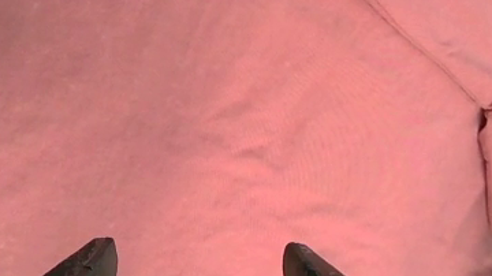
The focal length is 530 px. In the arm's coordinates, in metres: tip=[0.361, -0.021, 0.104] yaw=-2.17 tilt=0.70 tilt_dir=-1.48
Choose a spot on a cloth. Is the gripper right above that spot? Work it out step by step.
Cloth: pixel (205, 58)
Going straight down, the gripper lands at: (79, 148)
Gap right in the picture ≈ 0.060 m
Gap up in the picture ≈ 0.031 m
Picture right, in the arm's axes = (cos(yaw), sin(yaw)) = (cos(-2.17), sin(-2.17)) = (-0.564, -0.826)
Picture up, in the arm's axes = (-sin(yaw), cos(yaw)) = (0.826, -0.564)
Move = gap right × picture right + gap up × picture up = 0.060 × (-0.564, -0.826) + 0.031 × (0.826, -0.564) = (-0.008, -0.067) m
Goal = tip + move = (0.361, -0.021) + (-0.008, -0.067) = (0.353, -0.088) m
Distance to move = √((-0.008)² + (-0.067)²) = 0.067 m
Lined up (within 0.02 m)? 0.067 ≥ 0.02, so no
